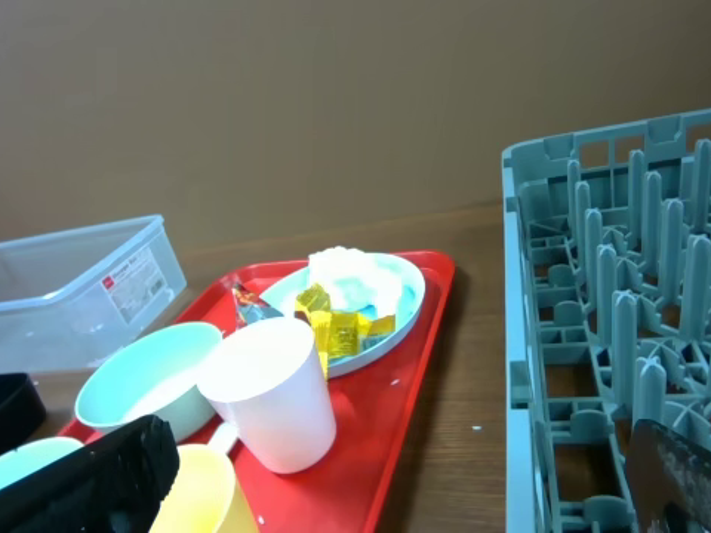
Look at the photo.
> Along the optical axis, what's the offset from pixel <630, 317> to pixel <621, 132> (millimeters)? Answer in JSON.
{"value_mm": 179}
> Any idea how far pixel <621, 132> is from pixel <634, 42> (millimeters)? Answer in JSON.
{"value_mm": 130}
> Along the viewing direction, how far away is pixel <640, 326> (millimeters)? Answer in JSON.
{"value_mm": 330}
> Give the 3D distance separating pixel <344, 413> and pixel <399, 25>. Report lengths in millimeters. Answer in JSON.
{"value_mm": 417}
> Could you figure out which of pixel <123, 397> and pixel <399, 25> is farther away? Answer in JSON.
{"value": "pixel <399, 25>"}
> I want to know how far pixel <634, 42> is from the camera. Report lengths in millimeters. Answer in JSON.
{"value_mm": 473}
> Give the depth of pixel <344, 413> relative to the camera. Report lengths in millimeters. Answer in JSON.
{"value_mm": 363}
